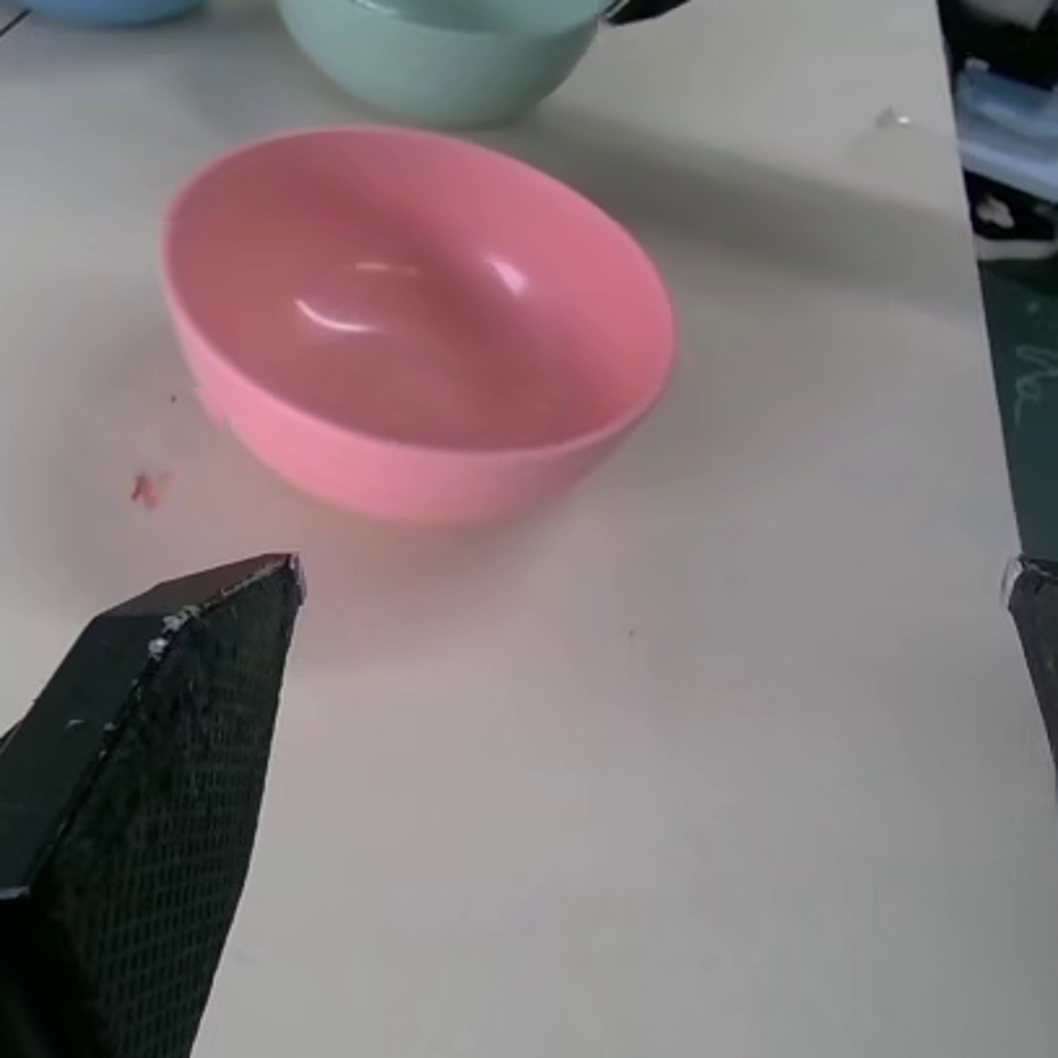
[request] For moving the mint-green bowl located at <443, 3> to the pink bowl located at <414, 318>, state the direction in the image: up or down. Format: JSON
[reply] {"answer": "down"}
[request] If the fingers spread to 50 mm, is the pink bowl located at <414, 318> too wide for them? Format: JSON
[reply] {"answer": true}
